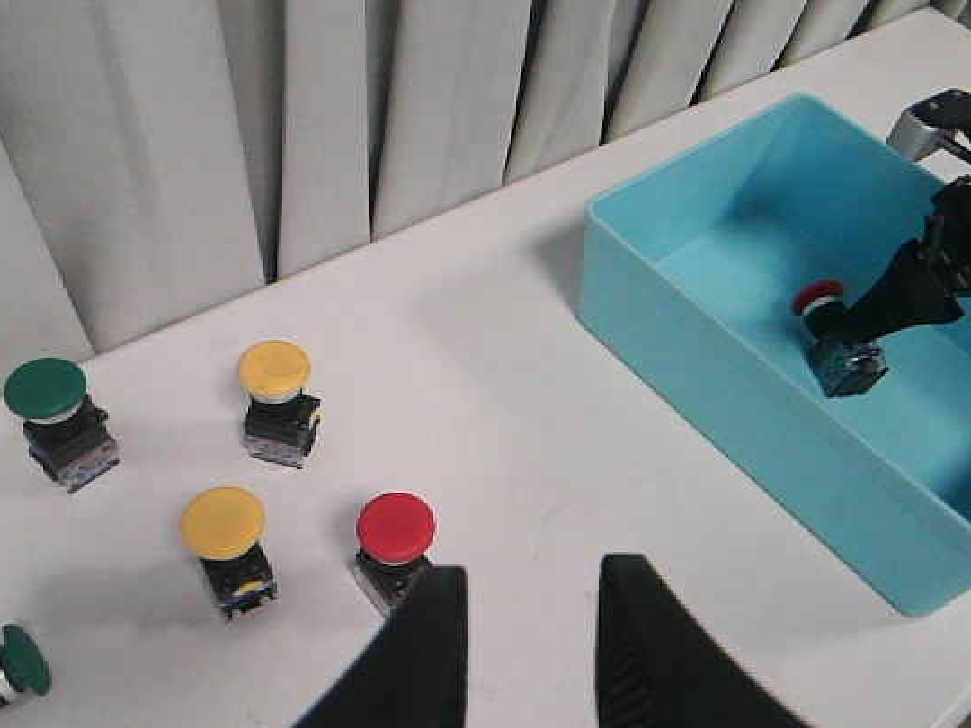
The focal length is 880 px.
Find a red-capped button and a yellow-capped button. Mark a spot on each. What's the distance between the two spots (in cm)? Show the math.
Red-capped button: pixel (398, 522), depth ≈ 43.9 cm
Yellow-capped button: pixel (222, 522), depth ≈ 42.5 cm
Gap across the image ≈ 8.2 cm
Depth gap = 43.9 - 42.5 = 1.4 cm
Total distance = √(gap across the image² + depth gap²) = √(8.2² + 1.4²) = 8.3 cm
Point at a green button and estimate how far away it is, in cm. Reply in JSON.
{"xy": [45, 387], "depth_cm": 45.7}
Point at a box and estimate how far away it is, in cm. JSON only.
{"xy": [898, 471], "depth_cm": 46.7}
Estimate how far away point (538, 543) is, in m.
0.528
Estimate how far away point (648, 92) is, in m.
0.761
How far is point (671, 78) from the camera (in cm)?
76.4
